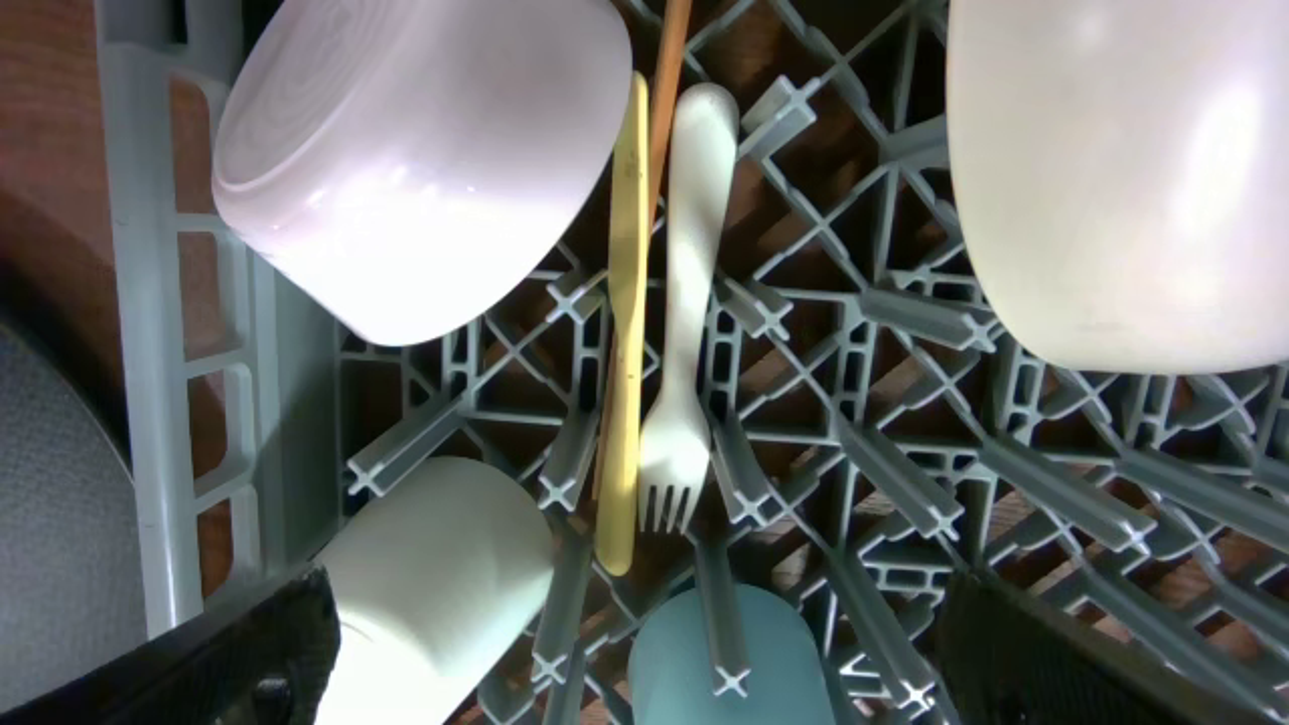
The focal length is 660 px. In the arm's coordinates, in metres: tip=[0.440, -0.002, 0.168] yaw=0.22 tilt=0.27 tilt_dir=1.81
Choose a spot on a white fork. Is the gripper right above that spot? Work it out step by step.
White fork: pixel (685, 343)
Going straight down, the gripper lands at: (642, 398)
Gap right in the picture ≈ 0.015 m
Gap up in the picture ≈ 0.018 m
Picture right, in the arm's axes = (cos(yaw), sin(yaw)) = (cos(0.22), sin(0.22)) = (0.976, 0.218)
Picture up, in the arm's axes = (-sin(yaw), cos(yaw)) = (-0.218, 0.976)
Move = gap right * picture right + gap up * picture up = 0.015 * (0.976, 0.218) + 0.018 * (-0.218, 0.976) = (0.011, 0.021) m
New position = tip + move = (0.440, -0.002) + (0.011, 0.021) = (0.451, 0.019) m
Distance to move = sqrt(0.011^2 + 0.021^2) = 0.024 m
Lined up (within 0.02 m)? 0.024 >= 0.02, so no
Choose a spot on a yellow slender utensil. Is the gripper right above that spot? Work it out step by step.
Yellow slender utensil: pixel (627, 325)
Going straight down, the gripper lands at: (642, 398)
Gap right in the picture ≈ -0.005 m
Gap up in the picture ≈ 0.027 m
Picture right, in the arm's axes = (cos(yaw), sin(yaw)) = (cos(0.22), sin(0.22)) = (0.976, 0.218)
Picture up, in the arm's axes = (-sin(yaw), cos(yaw)) = (-0.218, 0.976)
Move = gap right * picture right + gap up * picture up = -0.005 * (0.976, 0.218) + 0.027 * (-0.218, 0.976) = (-0.011, 0.025) m
New position = tip + move = (0.440, -0.002) + (-0.011, 0.025) = (0.429, 0.023) m
Distance to move = sqrt((-0.011)^2 + 0.025^2) = 0.027 m
Lined up (within 0.02 m)? 0.027 >= 0.02, so no
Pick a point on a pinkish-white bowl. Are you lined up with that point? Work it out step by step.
Pinkish-white bowl: pixel (425, 170)
Going straight down, the gripper lands at: (642, 398)
Gap right in the picture ≈ -0.045 m
Gap up in the picture ≈ 0.068 m
Picture right, in the arm's axes = (cos(yaw), sin(yaw)) = (cos(0.22), sin(0.22)) = (0.976, 0.218)
Picture up, in the arm's axes = (-sin(yaw), cos(yaw)) = (-0.218, 0.976)
Move = gap right * picture right + gap up * picture up = -0.045 * (0.976, 0.218) + 0.068 * (-0.218, 0.976) = (-0.059, 0.057) m
New position = tip + move = (0.440, -0.002) + (-0.059, 0.057) = (0.381, 0.055) m
Distance to move = sqrt((-0.059)^2 + 0.057^2) = 0.082 m
Lined up (within 0.02 m)? 0.082 >= 0.02, so no
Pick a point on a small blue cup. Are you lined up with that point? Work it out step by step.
Small blue cup: pixel (675, 669)
Going straight down, the gripper lands at: (642, 398)
Gap right in the picture ≈ 0.011 m
Gap up in the picture ≈ -0.092 m
Picture right, in the arm's axes = (cos(yaw), sin(yaw)) = (cos(0.22), sin(0.22)) = (0.976, 0.218)
Picture up, in the arm's axes = (-sin(yaw), cos(yaw)) = (-0.218, 0.976)
Move = gap right * picture right + gap up * picture up = 0.011 * (0.976, 0.218) + (-0.092) * (-0.218, 0.976) = (0.031, -0.087) m
New position = tip + move = (0.440, -0.002) + (0.031, -0.087) = (0.471, -0.089) m
Distance to move = sqrt(0.031^2 + (-0.087)^2) = 0.092 m
Lined up (within 0.02 m)? 0.092 >= 0.02, so no
